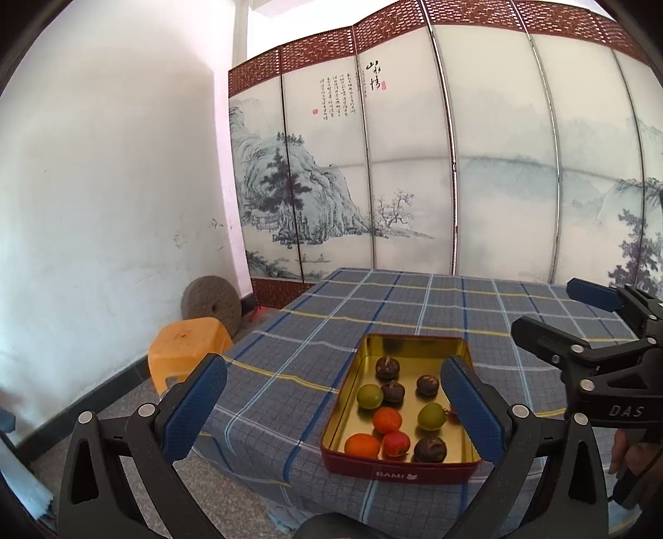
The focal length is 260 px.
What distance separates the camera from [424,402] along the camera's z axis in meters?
0.319

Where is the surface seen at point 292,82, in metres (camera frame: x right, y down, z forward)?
(-0.242, -1.206, 1.195)

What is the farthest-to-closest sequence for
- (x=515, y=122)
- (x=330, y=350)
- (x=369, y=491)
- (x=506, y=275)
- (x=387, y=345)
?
(x=506, y=275) > (x=515, y=122) > (x=330, y=350) > (x=387, y=345) > (x=369, y=491)

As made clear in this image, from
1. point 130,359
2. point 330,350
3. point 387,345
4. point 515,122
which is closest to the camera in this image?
point 387,345

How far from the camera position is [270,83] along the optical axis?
1.241m

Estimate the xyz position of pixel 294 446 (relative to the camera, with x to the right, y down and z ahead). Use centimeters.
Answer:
(-4.7, 20.7, 26.9)

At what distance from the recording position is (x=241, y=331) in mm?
1734

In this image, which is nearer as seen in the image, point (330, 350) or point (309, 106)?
point (330, 350)

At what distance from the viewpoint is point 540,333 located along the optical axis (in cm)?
10.3

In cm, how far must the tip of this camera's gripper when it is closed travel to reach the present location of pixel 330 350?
34.4

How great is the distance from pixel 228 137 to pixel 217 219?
0.609 meters

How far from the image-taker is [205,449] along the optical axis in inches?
15.09

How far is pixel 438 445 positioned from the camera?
220 mm

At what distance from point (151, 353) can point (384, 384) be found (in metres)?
0.821

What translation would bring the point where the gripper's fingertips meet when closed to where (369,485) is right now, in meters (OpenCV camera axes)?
(0.040, 0.187, 0.079)

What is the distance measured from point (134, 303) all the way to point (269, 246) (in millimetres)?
982

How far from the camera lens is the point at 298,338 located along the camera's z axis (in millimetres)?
516

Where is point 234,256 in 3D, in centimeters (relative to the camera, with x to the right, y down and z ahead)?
(-75.1, -18.4, 184.9)

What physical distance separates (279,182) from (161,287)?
0.987 metres

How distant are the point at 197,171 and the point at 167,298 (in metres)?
0.863

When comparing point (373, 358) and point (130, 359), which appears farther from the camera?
point (130, 359)

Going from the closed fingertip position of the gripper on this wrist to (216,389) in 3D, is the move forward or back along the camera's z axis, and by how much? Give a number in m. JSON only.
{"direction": "back", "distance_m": 0.037}

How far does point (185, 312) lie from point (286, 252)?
77.4 centimetres

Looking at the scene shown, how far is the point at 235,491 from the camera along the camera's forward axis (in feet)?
2.102

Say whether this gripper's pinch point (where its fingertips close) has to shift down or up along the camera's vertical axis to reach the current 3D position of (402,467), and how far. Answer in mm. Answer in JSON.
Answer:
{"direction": "down", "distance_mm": 145}

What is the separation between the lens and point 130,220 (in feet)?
3.546

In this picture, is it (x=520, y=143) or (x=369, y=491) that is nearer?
(x=369, y=491)
